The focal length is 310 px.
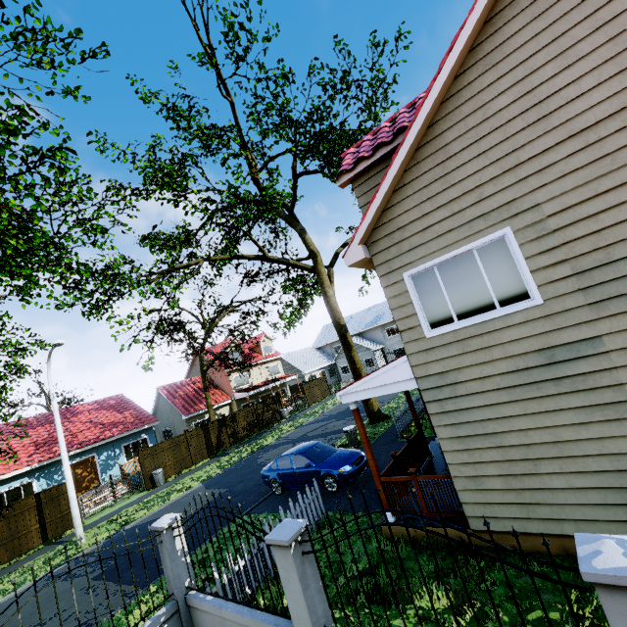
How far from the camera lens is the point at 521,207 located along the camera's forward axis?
5234 millimetres

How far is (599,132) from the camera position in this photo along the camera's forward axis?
4.63 metres

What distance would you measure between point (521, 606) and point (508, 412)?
9.01 ft

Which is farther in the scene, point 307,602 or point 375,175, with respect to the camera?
point 375,175

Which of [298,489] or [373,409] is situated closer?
[298,489]

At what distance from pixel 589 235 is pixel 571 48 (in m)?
2.84

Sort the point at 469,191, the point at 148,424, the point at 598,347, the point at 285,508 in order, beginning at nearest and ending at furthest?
1. the point at 598,347
2. the point at 469,191
3. the point at 285,508
4. the point at 148,424

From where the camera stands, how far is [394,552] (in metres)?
6.68

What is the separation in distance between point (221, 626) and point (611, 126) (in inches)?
386

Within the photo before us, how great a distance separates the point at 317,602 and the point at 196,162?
76.3 ft

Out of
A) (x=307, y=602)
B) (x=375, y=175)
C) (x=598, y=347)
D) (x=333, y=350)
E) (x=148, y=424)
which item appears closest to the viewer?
(x=307, y=602)

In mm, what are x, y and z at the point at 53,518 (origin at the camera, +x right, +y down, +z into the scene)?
(-13444, 10608, 16203)

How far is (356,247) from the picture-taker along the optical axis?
674cm

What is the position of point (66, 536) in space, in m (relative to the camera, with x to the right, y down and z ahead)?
(-12.50, 11.26, 15.84)

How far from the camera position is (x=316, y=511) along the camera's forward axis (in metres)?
9.80

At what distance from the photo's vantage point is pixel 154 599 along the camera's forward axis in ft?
25.3

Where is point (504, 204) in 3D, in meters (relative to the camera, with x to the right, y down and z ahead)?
(3.27, -1.88, 5.38)

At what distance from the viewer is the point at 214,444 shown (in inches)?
955

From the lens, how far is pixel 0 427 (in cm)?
2217

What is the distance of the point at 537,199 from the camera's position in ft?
16.8

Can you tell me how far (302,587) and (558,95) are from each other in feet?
26.0

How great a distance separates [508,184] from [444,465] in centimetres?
751
